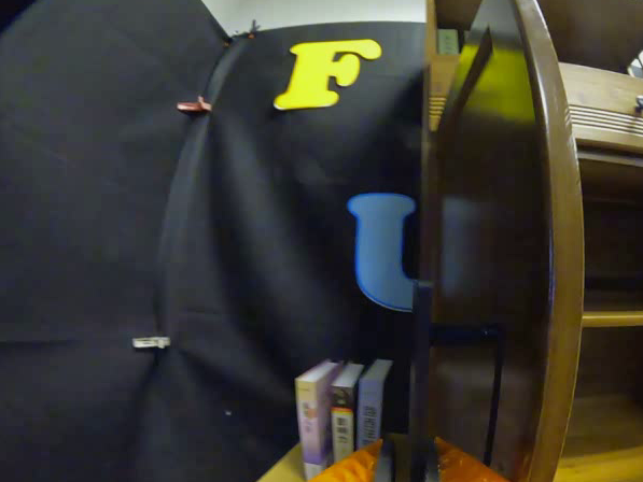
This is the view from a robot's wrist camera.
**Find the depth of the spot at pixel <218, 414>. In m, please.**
0.799 metres

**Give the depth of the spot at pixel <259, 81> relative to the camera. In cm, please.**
96.8 centimetres

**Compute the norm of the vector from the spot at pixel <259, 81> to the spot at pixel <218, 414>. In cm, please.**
108.9 centimetres

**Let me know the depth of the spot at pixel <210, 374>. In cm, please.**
82.0 centimetres

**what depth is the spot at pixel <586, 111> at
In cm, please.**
31.4 centimetres

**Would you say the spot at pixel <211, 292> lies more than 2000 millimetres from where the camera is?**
no

